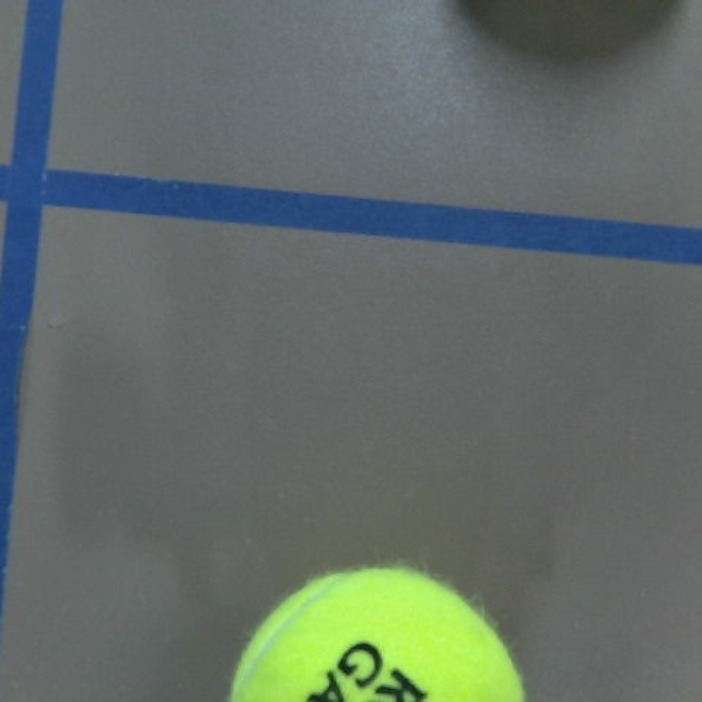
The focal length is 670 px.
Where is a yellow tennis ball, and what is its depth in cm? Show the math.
Position in the image: (370, 635)
Edges: (255, 634), (496, 634)
Size in pixels = 496 - 255 = 241 px
Physical size: about 5.4 cm
Distance from the camera = focal length * physical size / size in pixels = 670 * 5.4 / 241 = 15.0 cm
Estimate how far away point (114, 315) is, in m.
0.189
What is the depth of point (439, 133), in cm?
18.7
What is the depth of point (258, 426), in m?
0.189
